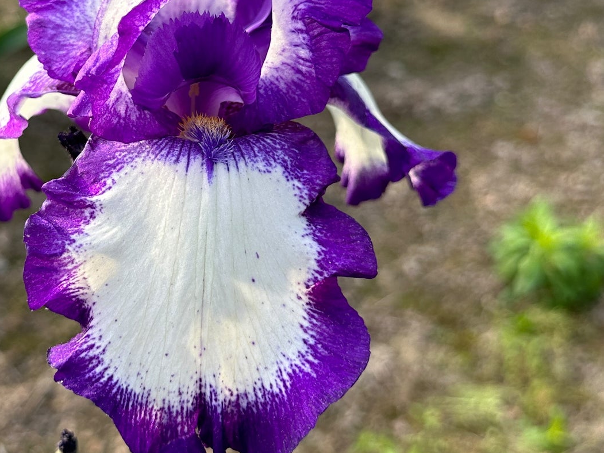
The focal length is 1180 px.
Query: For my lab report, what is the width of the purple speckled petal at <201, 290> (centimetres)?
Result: Around 8 centimetres, I'd say.
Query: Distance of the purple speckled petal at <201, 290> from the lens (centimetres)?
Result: Roughly 25 centimetres.
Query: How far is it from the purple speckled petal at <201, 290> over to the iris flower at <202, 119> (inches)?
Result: roughly 2 inches
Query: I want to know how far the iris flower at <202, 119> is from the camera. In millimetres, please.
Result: The depth is 279 millimetres.
